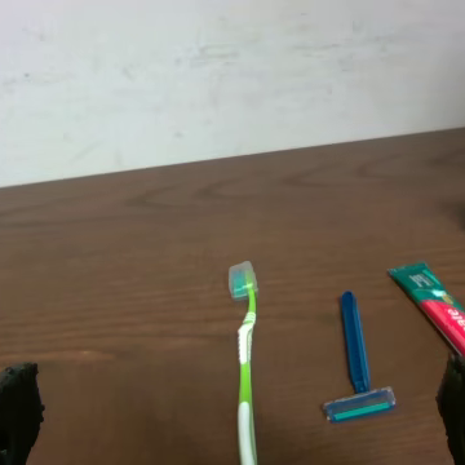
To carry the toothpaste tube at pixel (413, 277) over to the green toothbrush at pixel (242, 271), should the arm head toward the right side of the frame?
No.

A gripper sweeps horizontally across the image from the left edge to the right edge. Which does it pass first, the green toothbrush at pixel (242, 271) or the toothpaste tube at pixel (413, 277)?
The green toothbrush.

